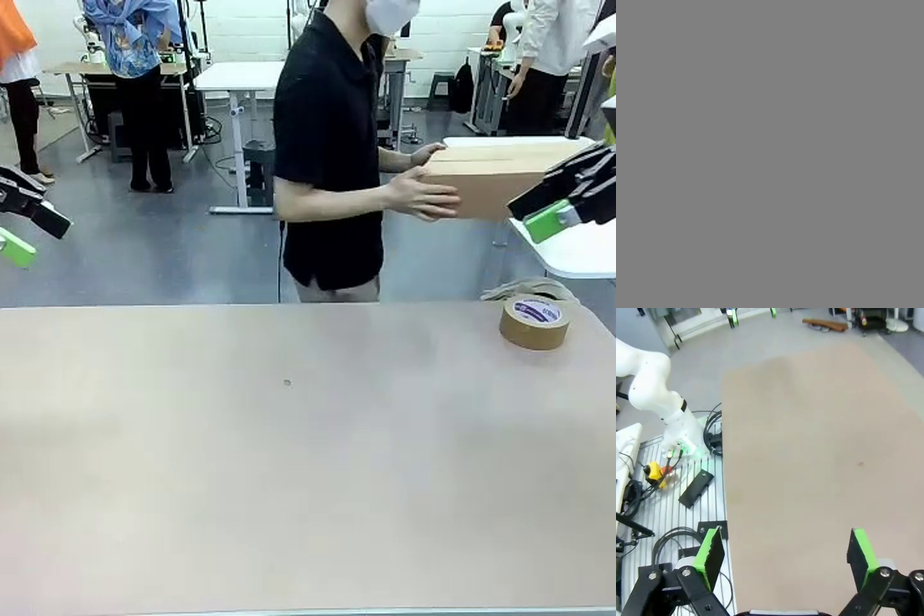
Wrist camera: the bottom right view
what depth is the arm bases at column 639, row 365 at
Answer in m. Maybe 0.650 metres.
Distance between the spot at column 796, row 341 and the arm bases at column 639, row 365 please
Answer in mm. Approximately 2451 millimetres.
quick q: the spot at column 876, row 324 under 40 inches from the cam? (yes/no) No
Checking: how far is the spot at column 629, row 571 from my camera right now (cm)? About 68.1 centimetres.
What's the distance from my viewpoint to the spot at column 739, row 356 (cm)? Depth: 275.2 centimetres.
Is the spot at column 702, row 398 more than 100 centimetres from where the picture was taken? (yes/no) Yes
